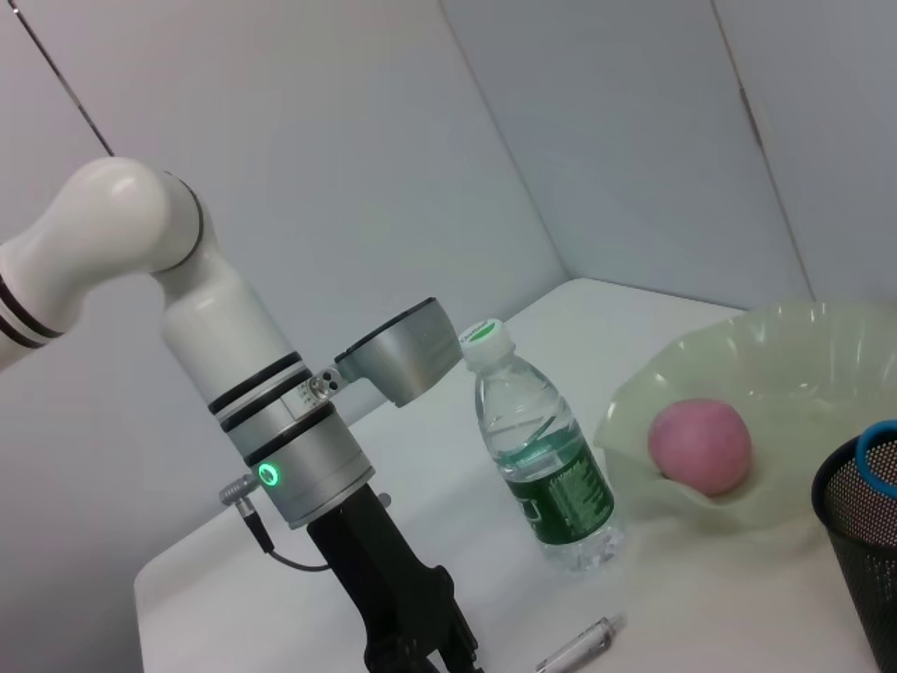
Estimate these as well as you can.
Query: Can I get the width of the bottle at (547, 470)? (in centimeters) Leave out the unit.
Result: 5.8
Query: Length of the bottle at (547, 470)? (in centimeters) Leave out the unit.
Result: 18.1
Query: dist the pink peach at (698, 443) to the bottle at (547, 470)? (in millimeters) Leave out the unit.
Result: 99
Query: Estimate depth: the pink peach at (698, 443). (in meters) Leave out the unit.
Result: 0.540
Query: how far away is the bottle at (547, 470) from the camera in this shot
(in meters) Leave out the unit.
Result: 0.528
